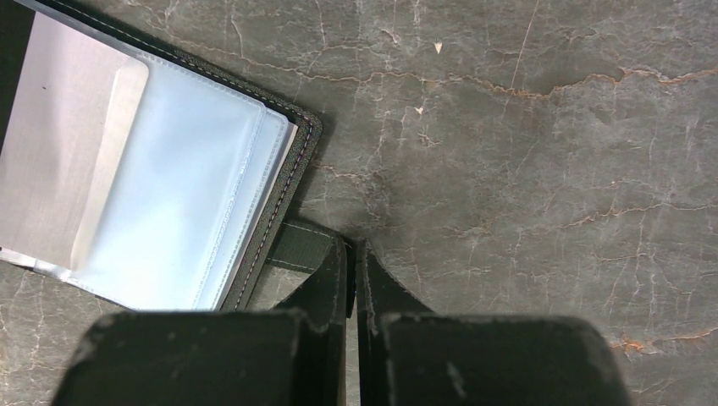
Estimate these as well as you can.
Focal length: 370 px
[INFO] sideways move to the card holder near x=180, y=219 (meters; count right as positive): -0.065
